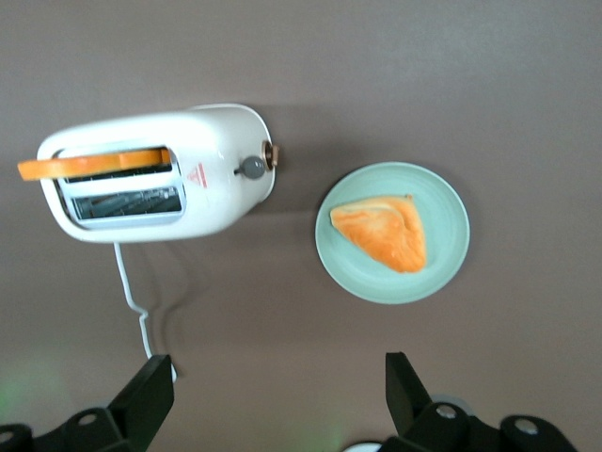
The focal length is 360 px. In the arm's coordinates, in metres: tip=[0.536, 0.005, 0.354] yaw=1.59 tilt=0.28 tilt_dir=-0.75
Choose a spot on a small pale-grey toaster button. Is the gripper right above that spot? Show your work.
Small pale-grey toaster button: at (252, 168)
Going straight down, the gripper lands at: (349, 182)
Offset right in the picture ≈ -0.086 m
Offset up in the picture ≈ 0.041 m
Picture right, in the arm's axes = (cos(yaw), sin(yaw)) = (cos(1.59), sin(1.59)) = (-0.019, 1.000)
Picture up, in the arm's axes = (-sin(yaw), cos(yaw)) = (-1.000, -0.019)
Move = offset right · picture right + offset up · picture up = -0.086 · (-0.019, 1.000) + 0.041 · (-1.000, -0.019) = (-0.039, -0.087) m
Target = tip + move = (0.536, 0.005) + (-0.039, -0.087) = (0.497, -0.082) m
Length of the move = √((-0.039)² + (-0.087)²) = 0.095 m
Lined up (within 0.02 m)? 0.095 ≥ 0.02, so no
